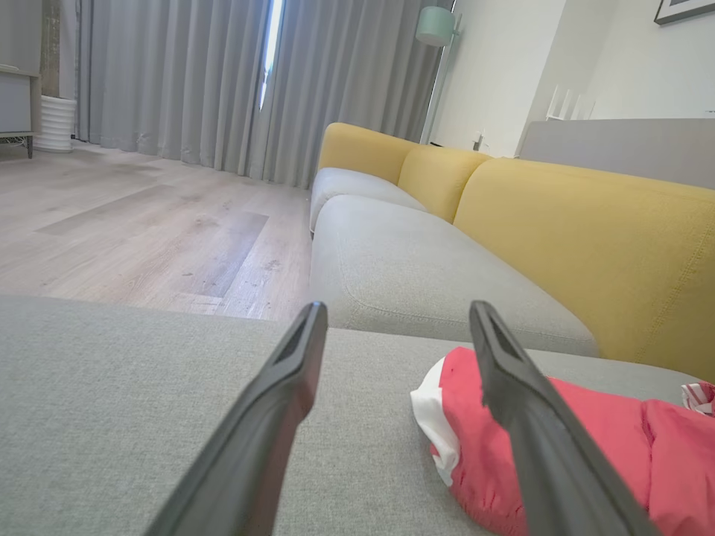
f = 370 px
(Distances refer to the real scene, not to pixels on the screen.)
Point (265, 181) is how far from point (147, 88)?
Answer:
About 1176 mm
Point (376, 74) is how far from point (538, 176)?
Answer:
About 2707 mm
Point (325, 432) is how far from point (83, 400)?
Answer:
About 162 mm
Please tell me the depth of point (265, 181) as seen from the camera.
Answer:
About 3519 mm
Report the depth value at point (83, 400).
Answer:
About 252 mm
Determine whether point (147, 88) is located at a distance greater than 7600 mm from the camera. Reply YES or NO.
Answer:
NO
